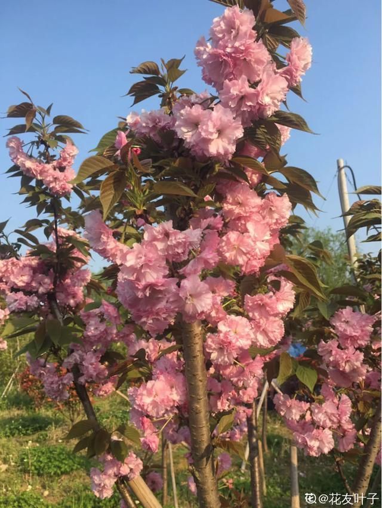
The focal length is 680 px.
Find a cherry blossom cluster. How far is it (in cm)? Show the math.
Location: (233, 86)
Endpoints: (157, 142), (304, 38)
Apparent span = sqrt((304 - 157)**2 + (142 - 38)**2) = 180 px
Actual span ~ 32.3 cm
Depth = focal length * actual span / apparent span = 680 * 32.3 / 180 = 122.0 cm
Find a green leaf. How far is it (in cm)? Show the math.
Location: (112, 190)
Endpoints: (103, 219), (120, 171)
Apparent span = sqrt((120 - 103)**2 + (219 - 171)**2) = 51 px
Actual span ~ 9.0 cm
Depth = focal length * actual span / apparent span = 680 * 9.0 / 51 = 120.0 cm
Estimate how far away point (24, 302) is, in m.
1.74
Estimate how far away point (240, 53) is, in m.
1.22
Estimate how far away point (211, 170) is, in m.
1.26
